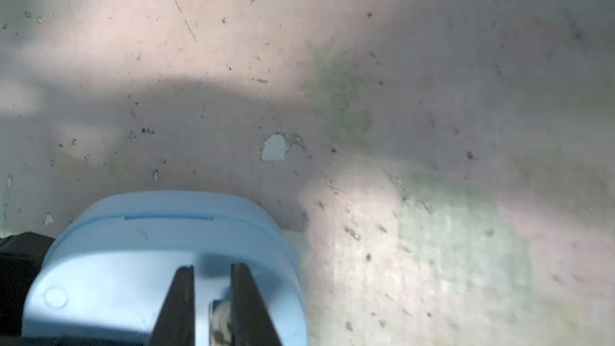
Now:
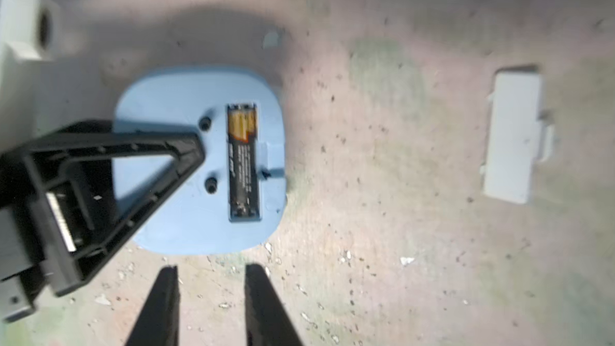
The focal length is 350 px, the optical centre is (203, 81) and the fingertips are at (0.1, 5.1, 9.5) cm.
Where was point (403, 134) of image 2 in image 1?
[486, 340]
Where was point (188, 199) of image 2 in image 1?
out of view
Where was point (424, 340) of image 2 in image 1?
out of view
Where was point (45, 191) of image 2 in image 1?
out of view
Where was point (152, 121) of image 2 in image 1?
[83, 322]
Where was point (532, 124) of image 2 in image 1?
out of view
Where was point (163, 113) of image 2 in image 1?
[101, 308]
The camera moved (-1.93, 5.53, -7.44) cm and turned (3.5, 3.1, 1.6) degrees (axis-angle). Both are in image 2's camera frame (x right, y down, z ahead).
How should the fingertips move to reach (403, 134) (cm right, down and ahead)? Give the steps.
Same point in image 1: (486, 340)
Lens distortion: small
With the camera's turn undone = (486, 340) rotated by (-3.5, -3.1, -1.6) degrees = (475, 355)
Shift in y = 355 - 134 = 221 px
Pixels from centre = 355 - 81 = 274 px
Depth = (focal length * move down - pixels from centre * move ahead) / shift = (350 * 5.53 - 274 * (-7.44)) / 221 = (1935.5 - (-2038.56)) / 221 = 3974.06 / 221 = 18.0 cm
Right of the camera ~ 10.3 cm
Down from the camera ~ 2.5 cm
From the fingertips = (right, down, depth) - fingertips = (10.3, 2.5, 18.0) - (0.1, 5.1, 9.5) = (10.2, -2.6, 8.5) cm
Between the fingers? no
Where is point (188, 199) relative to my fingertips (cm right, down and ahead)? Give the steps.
Same point in image 1: out of view, so can't triangulate
Depth ~ 18.0 cm
Right of the camera ~ -0.8 cm
Down from the camera ~ 5.7 cm
From the fingertips = (right, down, depth) - fingertips = (-0.8, 5.7, 18.0) - (0.1, 5.1, 9.5) = (-0.9, 0.6, 8.5) cm
Between the fingers? no
